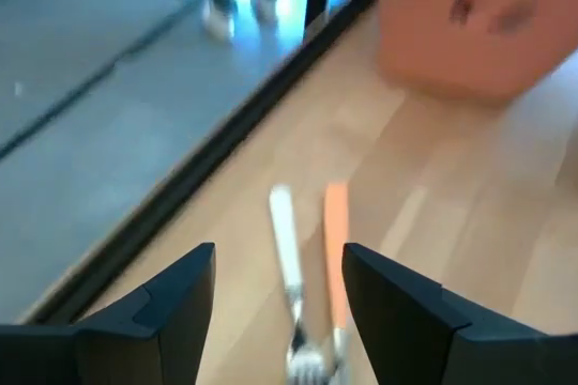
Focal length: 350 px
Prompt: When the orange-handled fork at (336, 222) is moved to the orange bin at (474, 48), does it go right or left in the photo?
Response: right

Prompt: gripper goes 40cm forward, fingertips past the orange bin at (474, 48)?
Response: yes

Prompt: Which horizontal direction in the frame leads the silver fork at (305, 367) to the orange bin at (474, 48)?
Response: right

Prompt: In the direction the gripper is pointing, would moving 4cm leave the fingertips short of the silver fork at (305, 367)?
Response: yes

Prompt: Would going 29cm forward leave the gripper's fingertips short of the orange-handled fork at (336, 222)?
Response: no

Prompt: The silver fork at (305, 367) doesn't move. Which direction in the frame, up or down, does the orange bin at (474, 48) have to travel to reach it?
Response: down

